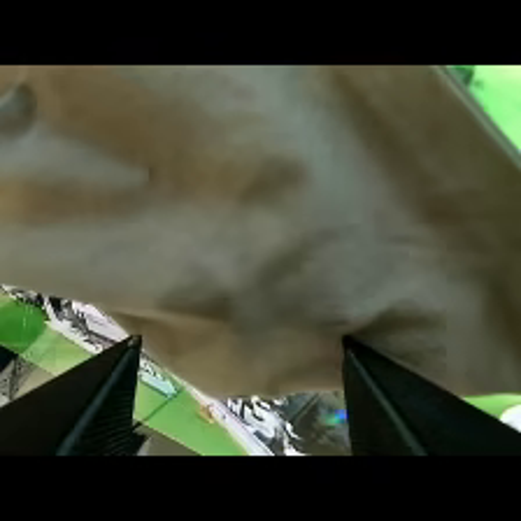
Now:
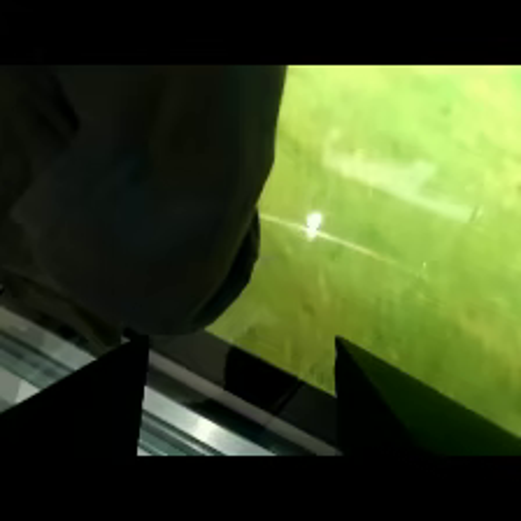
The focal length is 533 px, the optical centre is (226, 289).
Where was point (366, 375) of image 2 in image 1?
on the gripper
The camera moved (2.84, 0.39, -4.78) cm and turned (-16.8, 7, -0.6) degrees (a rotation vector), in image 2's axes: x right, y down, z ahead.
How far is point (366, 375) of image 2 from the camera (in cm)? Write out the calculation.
In image 1: it moves with the camera, so can't triangulate
Depth ~ 13.7 cm
